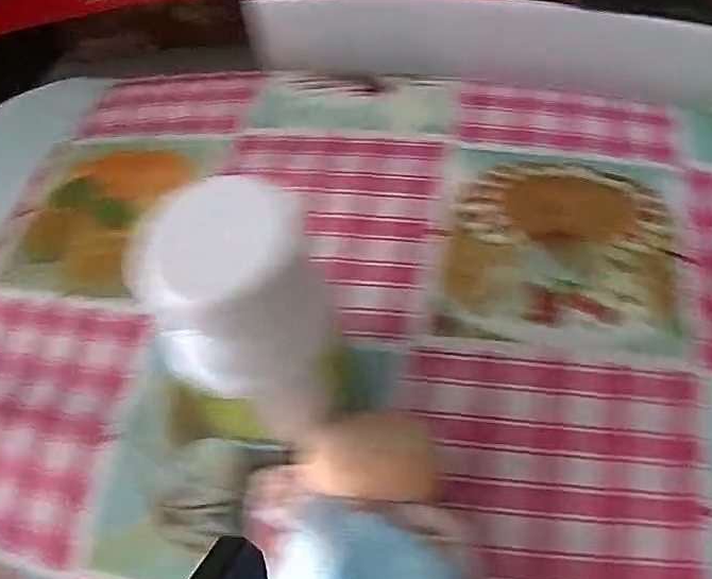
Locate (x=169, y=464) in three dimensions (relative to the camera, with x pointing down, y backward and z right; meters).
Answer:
(0.069, -0.254, -0.079)

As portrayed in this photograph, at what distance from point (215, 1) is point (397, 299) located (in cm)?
41.8

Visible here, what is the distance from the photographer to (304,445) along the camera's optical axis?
222 mm

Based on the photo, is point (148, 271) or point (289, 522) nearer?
point (148, 271)

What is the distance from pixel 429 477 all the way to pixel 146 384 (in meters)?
0.14

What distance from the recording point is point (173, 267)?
18.1 cm

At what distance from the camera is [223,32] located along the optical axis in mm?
586

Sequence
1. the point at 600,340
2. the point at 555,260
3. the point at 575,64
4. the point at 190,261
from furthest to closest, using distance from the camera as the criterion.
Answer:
the point at 575,64, the point at 555,260, the point at 600,340, the point at 190,261

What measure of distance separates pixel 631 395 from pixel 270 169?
216mm

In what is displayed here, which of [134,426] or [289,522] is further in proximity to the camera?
[134,426]

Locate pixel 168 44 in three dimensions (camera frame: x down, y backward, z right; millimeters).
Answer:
(-246, -607, -196)

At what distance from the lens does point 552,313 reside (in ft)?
0.88

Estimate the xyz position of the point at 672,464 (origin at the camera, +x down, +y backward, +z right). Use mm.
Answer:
(66, -219, 118)

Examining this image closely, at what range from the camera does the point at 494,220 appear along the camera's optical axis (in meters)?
0.30

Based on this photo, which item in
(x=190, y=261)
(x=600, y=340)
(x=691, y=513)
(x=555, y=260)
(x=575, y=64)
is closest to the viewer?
(x=190, y=261)

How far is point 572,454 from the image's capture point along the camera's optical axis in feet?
0.75

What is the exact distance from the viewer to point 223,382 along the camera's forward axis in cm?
20.1

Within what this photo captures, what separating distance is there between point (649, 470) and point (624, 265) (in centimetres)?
10.0

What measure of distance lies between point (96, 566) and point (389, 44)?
35.0 cm

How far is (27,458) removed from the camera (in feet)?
0.86

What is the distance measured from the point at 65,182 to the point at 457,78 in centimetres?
25.8

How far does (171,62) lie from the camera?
1.971 feet
